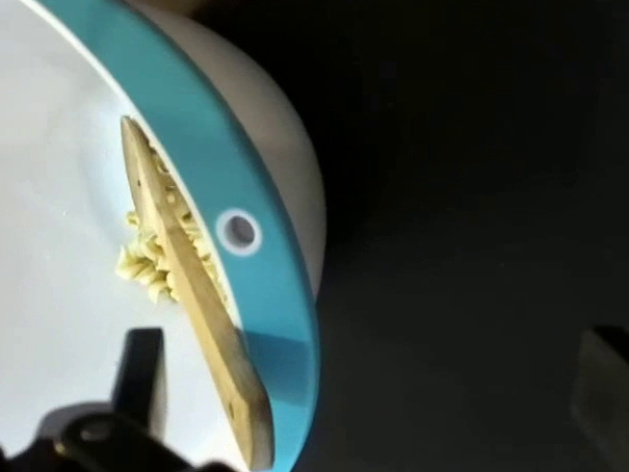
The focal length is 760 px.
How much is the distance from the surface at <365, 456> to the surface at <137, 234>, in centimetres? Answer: 19.9 cm
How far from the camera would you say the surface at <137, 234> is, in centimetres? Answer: 48.0 cm
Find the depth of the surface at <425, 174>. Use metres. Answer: 0.368 m
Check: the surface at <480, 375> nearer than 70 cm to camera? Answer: yes
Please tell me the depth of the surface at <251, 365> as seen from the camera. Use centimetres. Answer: 22.4 cm
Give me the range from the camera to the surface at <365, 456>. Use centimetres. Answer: 46.6 cm
